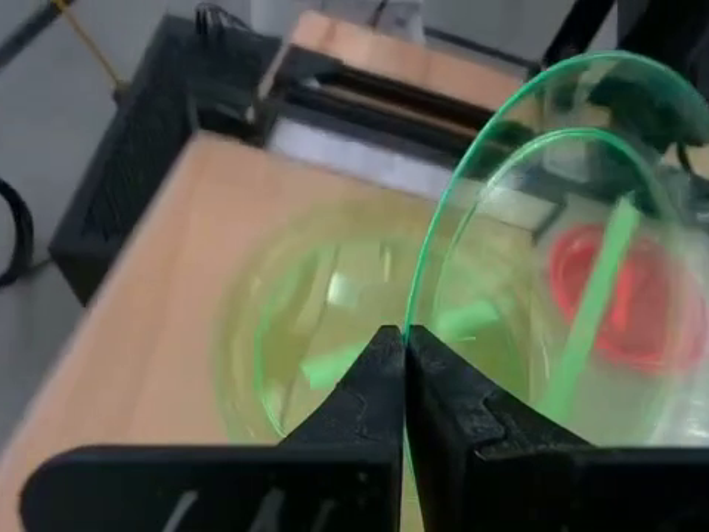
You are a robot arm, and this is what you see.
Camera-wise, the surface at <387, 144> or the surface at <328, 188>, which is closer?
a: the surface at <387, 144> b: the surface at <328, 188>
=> b
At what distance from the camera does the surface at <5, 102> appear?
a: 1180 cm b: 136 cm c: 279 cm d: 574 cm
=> b
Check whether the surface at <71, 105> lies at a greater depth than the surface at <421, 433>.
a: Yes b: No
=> a
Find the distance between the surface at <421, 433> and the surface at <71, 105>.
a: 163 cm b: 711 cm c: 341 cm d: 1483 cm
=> a
